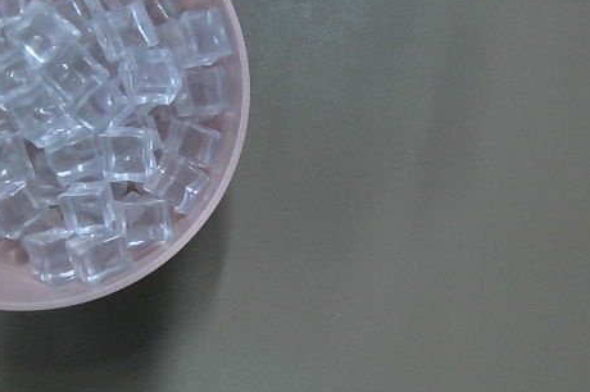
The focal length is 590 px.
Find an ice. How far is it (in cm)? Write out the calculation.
Pixel: (98, 254)
Opposite edges: (72, 264), (126, 246)
Size in pixels = sqrt((126 - 72)**2 + (264 - 246)**2) = 57 px
Actual size ~ 2.7 cm
Depth = focal length * actual size / size in pixels = 590 * 2.7 / 57 = 27.9 cm
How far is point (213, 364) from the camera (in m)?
0.370
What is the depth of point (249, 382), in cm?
37.3
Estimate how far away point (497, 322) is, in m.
0.393
